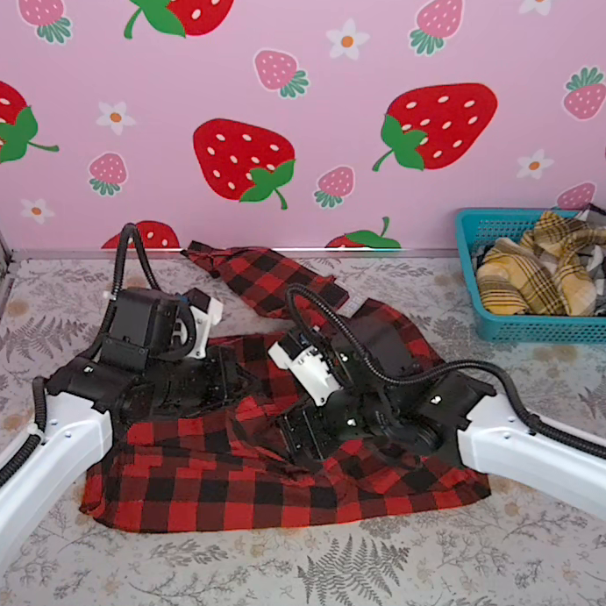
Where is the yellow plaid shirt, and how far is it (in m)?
(561, 267), 1.077 m
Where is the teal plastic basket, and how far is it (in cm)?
(588, 274), 106.9 cm
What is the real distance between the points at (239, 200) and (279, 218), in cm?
8.3
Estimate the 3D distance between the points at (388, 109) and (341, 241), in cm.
28.9
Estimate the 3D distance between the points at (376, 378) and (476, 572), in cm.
40.6
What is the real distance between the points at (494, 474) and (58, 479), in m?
0.378
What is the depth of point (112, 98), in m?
1.026
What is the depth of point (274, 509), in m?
0.896
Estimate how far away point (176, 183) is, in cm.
115.8
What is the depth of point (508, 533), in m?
0.896
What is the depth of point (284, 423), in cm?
71.3
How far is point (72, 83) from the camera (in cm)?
100.2
